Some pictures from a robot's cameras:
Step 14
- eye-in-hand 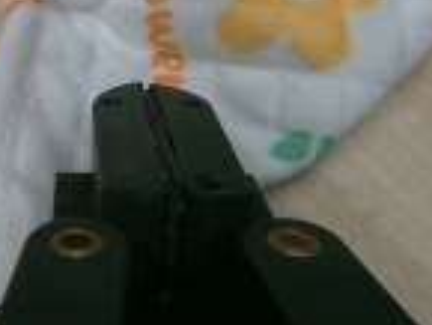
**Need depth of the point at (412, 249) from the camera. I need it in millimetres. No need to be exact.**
121mm.

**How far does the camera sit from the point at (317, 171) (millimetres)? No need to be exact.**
113mm.

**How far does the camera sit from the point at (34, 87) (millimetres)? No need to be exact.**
97mm.

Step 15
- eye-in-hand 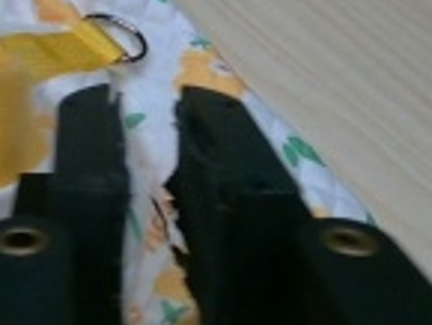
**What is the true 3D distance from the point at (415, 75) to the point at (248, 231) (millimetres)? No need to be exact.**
201mm.

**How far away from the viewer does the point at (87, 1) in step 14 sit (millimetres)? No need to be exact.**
106mm.

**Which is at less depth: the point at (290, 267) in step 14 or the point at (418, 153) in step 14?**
The point at (290, 267) in step 14.

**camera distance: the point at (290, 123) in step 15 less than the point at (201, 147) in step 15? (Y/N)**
N.

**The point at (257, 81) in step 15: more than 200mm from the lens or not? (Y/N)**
Y.

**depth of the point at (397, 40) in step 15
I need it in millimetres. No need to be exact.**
264mm.

